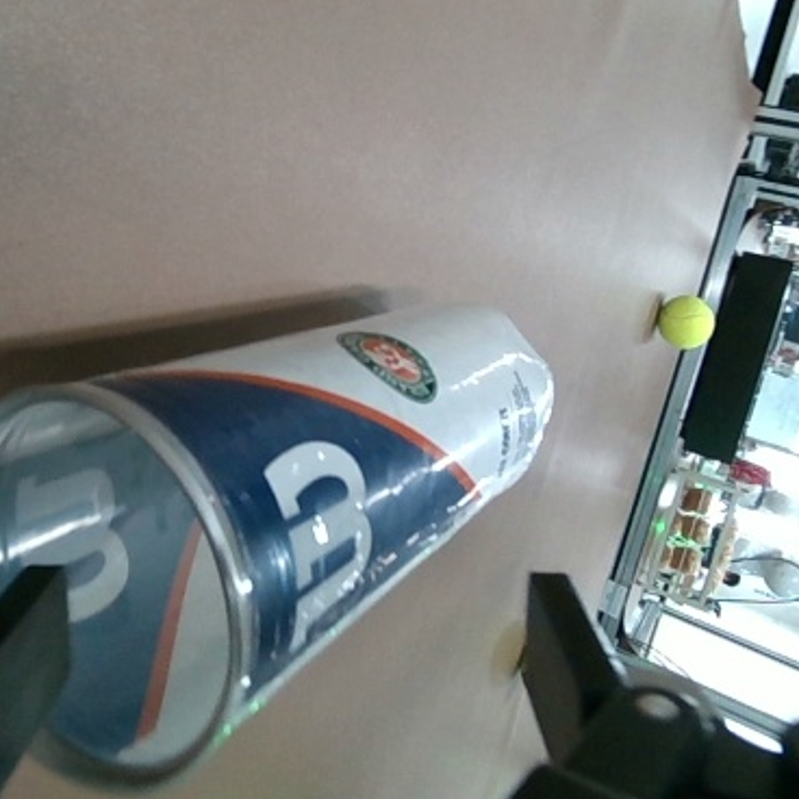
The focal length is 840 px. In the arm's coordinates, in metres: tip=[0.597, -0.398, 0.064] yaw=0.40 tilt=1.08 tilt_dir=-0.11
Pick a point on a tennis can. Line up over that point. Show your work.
Tennis can: at (259, 524)
Spot straight below the gripper: (299, 625)
Error right in the image ~ -0.002 m
Error up in the image ~ 0.026 m
Image right, in the arm's axes = (cos(yaw), sin(yaw)) = (cos(0.40), sin(0.40)) = (0.921, 0.389)
Image up, in the arm's axes = (-sin(yaw), cos(yaw)) = (-0.389, 0.921)
Move = error right * image right + error up * image up = -0.002 * (0.921, 0.389) + 0.026 * (-0.389, 0.921) = (-0.012, 0.023) m
Goal = tip + move = (0.597, -0.398) + (-0.012, 0.023) = (0.585, -0.375) m
Distance to move = sqrt((-0.012)**2 + 0.023**2) = 0.026 m
Lined up to begin with (within 0.02 m)? 0.026 >= 0.02, so no
